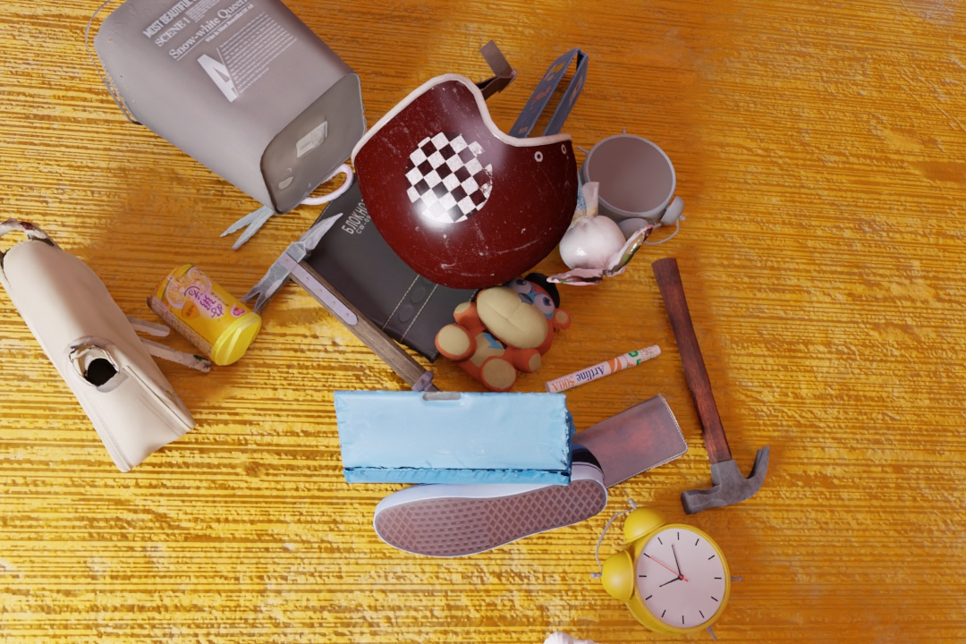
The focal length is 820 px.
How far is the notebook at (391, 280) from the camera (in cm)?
96.1
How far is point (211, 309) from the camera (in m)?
0.848
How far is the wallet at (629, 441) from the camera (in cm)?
91.0
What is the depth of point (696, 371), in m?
0.947
